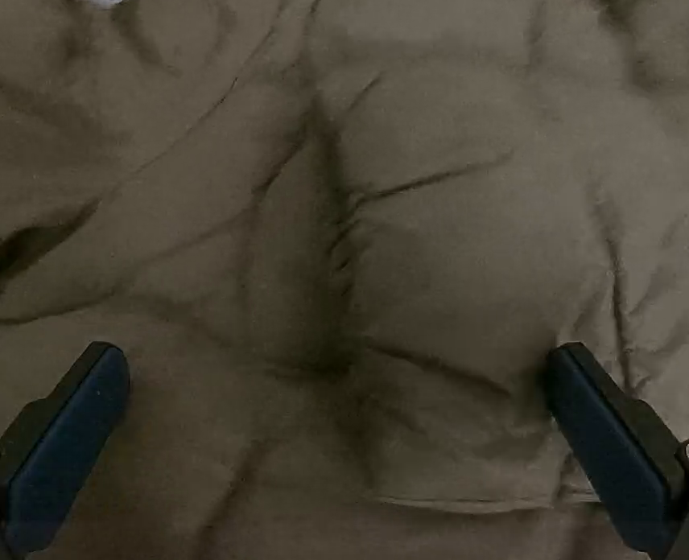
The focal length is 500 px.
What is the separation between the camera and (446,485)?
0.376 ft

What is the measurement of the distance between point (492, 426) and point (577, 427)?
0.89 inches

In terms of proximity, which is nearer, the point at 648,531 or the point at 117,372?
the point at 648,531

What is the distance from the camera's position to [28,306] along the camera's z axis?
0.140 metres

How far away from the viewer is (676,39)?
21.2 centimetres

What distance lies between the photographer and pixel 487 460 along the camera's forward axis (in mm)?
114

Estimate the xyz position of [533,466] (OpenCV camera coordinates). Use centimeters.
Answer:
(4.7, 4.9, 11.5)

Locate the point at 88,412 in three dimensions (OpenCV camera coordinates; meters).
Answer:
(-0.054, 0.030, 0.094)

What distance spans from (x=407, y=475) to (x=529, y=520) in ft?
0.150

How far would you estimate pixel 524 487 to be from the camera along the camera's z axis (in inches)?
4.51

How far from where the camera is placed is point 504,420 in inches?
4.57

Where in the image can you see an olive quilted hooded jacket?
[341, 189]

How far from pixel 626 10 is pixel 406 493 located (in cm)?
26.3

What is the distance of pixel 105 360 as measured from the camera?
10.4cm

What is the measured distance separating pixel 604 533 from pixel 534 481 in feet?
0.138

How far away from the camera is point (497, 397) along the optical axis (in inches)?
4.60
